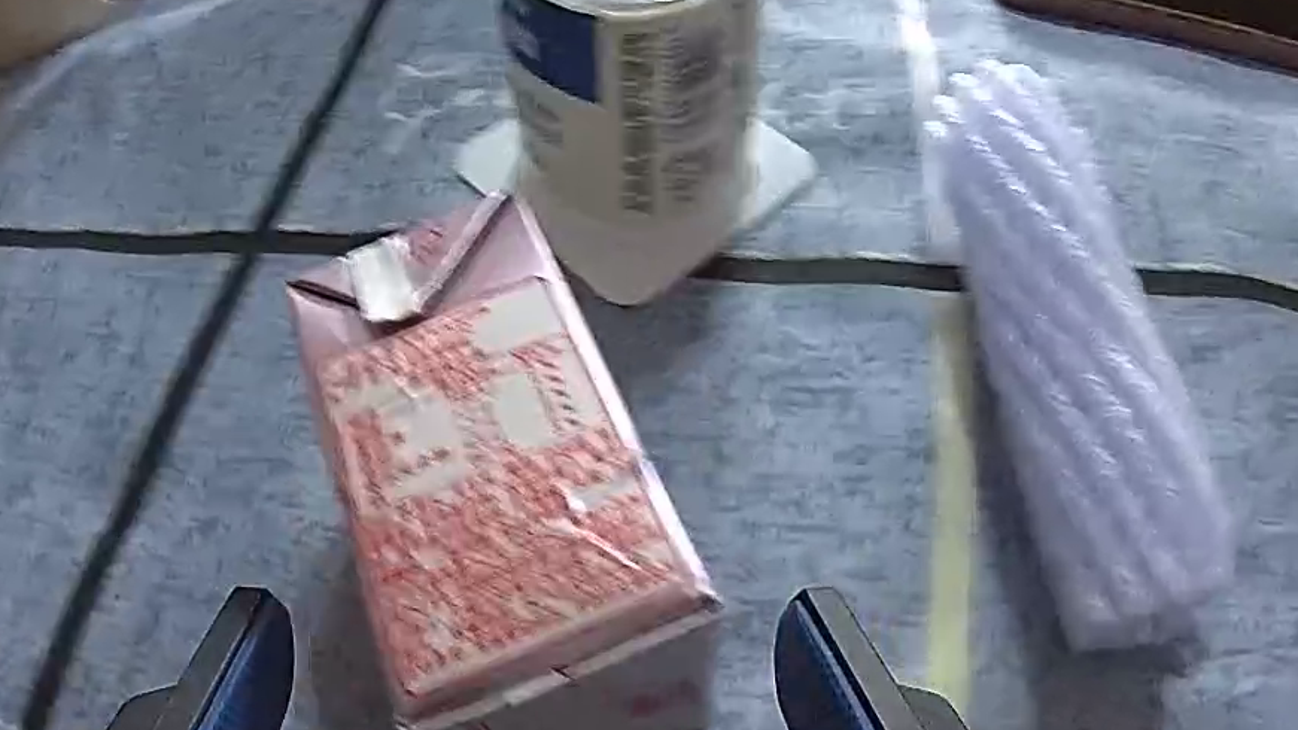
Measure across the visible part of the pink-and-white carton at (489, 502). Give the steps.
Real size ≈ 3.5 cm
Endpoints: (357, 554), (640, 444)
Size in the image = √((640 − 357)² + (554 − 444)²) = 304 px
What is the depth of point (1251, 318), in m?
0.147
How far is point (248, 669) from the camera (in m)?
0.103
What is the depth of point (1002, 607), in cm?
13.1
